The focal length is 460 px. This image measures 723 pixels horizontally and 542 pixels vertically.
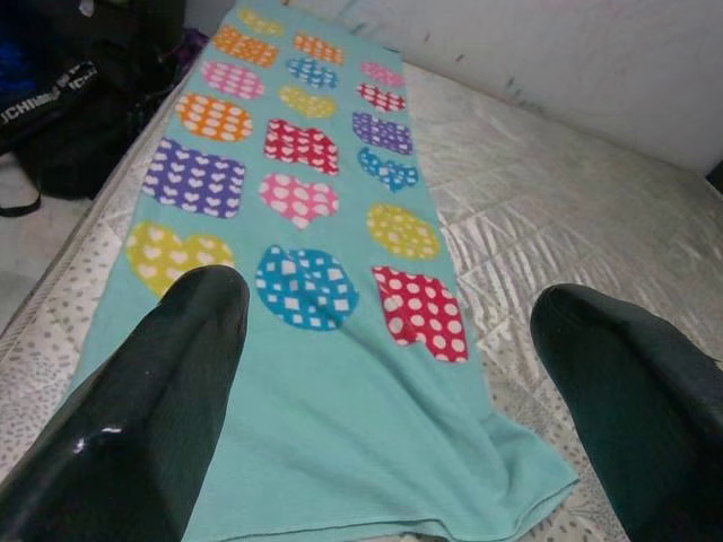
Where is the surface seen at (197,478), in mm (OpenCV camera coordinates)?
(-28, 36, 76)

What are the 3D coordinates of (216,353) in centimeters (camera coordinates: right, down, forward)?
(-2.6, 1.5, 8.0)

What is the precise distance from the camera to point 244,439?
1.387ft

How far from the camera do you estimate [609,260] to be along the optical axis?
96.3 cm

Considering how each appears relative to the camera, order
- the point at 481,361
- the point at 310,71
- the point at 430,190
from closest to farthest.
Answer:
the point at 481,361
the point at 430,190
the point at 310,71

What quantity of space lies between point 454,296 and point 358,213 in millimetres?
203

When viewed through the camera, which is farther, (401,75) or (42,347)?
(401,75)

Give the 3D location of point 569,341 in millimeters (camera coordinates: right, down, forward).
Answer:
(40, 15, 88)

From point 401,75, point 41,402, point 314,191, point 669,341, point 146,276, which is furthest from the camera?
point 401,75

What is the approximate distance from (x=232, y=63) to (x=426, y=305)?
2.192ft

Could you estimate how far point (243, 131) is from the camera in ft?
2.59

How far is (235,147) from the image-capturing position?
75.0 centimetres

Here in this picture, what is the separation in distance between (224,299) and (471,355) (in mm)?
567

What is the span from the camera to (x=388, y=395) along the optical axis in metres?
0.51

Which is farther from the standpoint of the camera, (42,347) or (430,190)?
(430,190)

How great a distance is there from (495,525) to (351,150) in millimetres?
669

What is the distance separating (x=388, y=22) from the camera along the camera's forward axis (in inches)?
53.87

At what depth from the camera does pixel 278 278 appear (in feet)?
1.90

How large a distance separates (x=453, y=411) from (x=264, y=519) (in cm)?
23.3

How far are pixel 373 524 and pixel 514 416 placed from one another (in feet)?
0.81

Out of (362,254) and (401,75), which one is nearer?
(362,254)

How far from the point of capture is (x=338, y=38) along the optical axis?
128.9 cm

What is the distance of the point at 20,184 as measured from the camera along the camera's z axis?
1064mm
